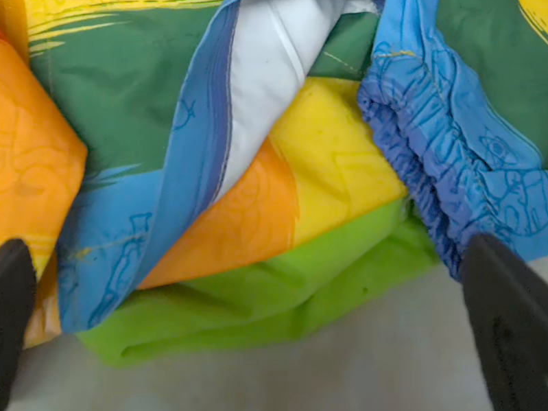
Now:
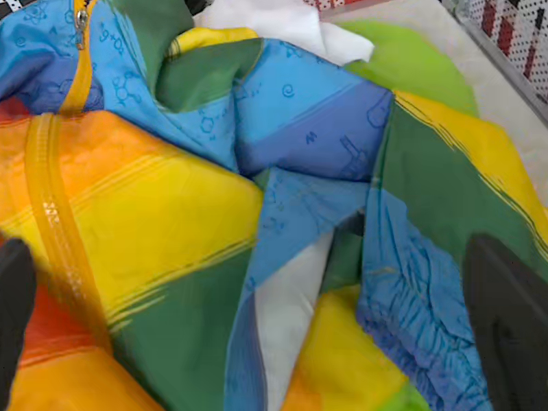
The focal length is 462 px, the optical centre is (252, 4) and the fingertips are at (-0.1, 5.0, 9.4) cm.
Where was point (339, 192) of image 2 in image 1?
out of view
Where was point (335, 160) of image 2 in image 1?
out of view
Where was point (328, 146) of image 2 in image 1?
out of view
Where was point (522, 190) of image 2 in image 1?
out of view
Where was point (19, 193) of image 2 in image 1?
out of view
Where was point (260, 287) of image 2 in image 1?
[246, 8]
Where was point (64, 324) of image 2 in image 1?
out of view
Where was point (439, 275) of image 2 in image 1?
[465, 84]
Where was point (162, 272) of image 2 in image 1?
out of view
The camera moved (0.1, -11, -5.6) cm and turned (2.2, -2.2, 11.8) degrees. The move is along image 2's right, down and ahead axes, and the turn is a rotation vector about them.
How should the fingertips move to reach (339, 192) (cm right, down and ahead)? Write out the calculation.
In image 1: out of view, so can't triangulate
Depth by eye ≈ 24.0 cm
Right of the camera ≈ 4.5 cm
Down from the camera ≈ 9.2 cm
From the fingertips = (right, down, depth) − fingertips = (4.5, 9.2, 24.0) − (-0.1, 5.0, 9.4) = (4.6, 4.2, 14.6) cm
Would the fingertips close on that exact spot? no
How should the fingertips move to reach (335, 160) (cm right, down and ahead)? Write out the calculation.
In image 1: out of view, so can't triangulate
Depth by eye ≈ 26.5 cm
Right of the camera ≈ 4.8 cm
Down from the camera ≈ 8.4 cm
From the fingertips = (right, down, depth) − fingertips = (4.8, 8.4, 26.5) − (-0.1, 5.0, 9.4) = (4.9, 3.4, 17.1) cm
Would the fingertips close on that exact spot? no
